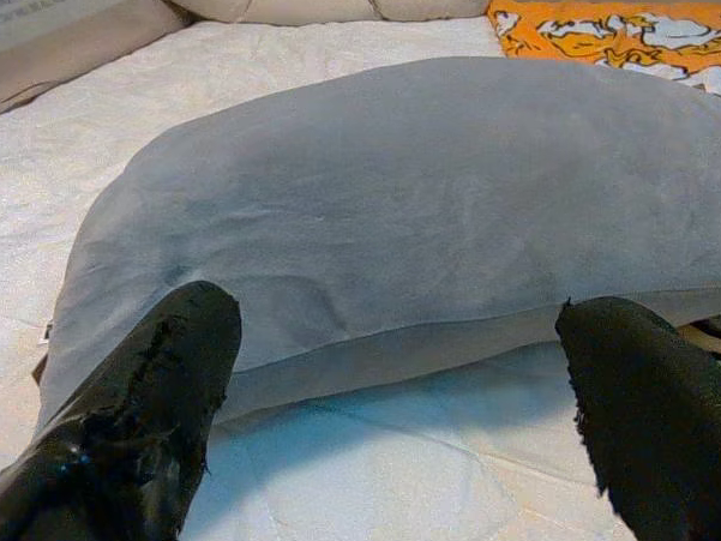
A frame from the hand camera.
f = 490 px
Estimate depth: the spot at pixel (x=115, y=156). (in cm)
56.4 cm from the camera.

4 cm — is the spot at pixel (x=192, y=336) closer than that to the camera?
no

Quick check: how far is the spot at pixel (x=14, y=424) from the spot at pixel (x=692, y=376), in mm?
Approximately 339 mm.

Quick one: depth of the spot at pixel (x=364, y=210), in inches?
Around 8.0 in.

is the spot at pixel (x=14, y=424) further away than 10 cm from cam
yes

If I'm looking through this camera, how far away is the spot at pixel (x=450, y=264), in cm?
I'd say 20.5 cm.

